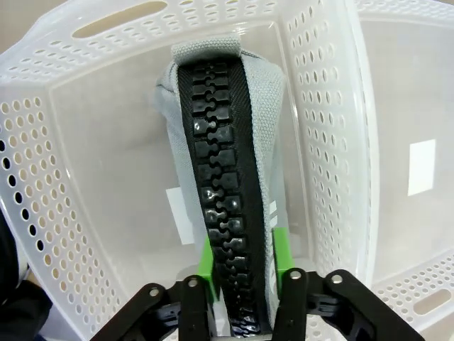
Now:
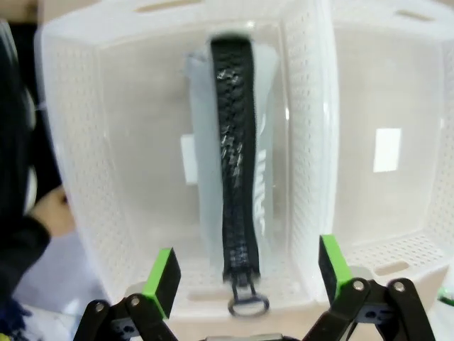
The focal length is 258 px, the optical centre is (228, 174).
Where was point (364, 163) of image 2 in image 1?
[397, 187]
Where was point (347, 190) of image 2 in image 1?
[380, 222]
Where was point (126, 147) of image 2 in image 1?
[104, 206]
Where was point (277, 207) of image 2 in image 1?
[298, 255]
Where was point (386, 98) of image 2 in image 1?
[417, 104]
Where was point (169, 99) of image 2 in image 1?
[145, 141]
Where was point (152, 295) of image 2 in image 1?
on the gripper
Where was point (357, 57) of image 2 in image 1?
[381, 56]
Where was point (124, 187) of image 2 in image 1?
[111, 250]
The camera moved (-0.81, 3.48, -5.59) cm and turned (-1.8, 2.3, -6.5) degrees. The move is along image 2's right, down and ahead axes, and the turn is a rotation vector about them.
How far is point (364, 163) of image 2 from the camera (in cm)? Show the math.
Same point in image 1: (397, 187)
Lens distortion: too large to triangulate
Depth by eye ≈ 25.9 cm
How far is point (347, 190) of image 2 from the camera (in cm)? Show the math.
Same point in image 1: (380, 222)
Lens distortion: too large to triangulate
Depth by eye ≈ 27.0 cm
